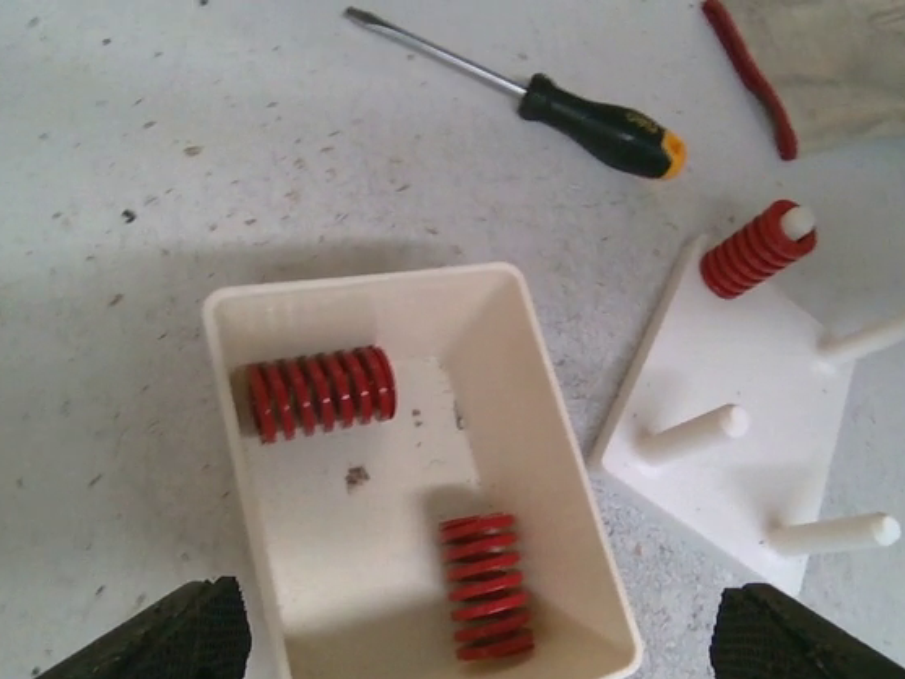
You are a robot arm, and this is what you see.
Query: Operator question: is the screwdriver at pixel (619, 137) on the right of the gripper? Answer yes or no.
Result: yes
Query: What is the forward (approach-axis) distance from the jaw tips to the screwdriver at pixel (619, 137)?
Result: 29.9 centimetres.
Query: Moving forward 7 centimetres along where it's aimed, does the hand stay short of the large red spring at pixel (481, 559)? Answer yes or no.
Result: yes
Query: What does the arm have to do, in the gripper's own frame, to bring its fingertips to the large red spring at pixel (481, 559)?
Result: Left 0.3 centimetres / down 9.2 centimetres / forward 12.4 centimetres.
